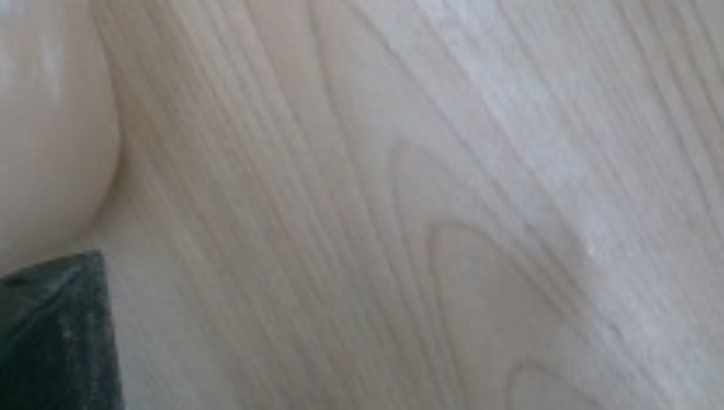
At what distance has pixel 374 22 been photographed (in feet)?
0.433

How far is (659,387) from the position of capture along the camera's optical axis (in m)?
0.135

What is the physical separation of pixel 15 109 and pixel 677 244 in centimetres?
11.0

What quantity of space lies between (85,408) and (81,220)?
39 millimetres

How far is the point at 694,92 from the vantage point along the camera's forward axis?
0.135m

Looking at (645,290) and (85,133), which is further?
(645,290)

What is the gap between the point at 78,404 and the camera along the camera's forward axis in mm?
84

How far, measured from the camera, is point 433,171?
13.3cm

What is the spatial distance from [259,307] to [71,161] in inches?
1.54

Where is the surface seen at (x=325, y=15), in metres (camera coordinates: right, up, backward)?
(-0.006, 0.032, -0.132)

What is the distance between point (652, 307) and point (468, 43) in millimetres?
58

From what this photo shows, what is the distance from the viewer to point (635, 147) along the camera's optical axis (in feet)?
0.440

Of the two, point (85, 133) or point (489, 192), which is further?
point (489, 192)

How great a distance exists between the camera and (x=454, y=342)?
13.3 centimetres

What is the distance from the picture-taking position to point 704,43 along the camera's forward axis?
0.441 feet

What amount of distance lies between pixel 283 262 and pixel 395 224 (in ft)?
0.067

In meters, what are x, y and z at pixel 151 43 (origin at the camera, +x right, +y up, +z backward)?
(-0.035, 0.027, -0.130)

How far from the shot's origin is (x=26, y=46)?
108 mm

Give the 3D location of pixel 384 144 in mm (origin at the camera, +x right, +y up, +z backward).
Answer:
(4, 10, -132)
